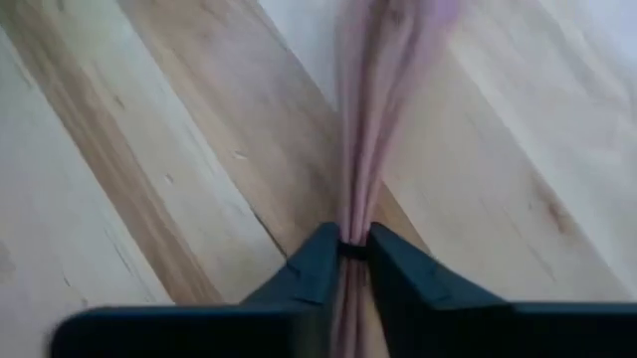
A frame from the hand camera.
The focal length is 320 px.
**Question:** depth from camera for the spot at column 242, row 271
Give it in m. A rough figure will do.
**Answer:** 0.09 metres

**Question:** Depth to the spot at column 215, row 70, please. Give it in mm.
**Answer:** 93 millimetres

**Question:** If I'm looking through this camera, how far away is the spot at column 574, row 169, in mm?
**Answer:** 86 millimetres

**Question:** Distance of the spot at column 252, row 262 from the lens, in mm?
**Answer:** 87 millimetres

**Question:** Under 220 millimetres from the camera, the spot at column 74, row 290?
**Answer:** yes

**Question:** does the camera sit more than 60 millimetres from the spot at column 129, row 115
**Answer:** yes

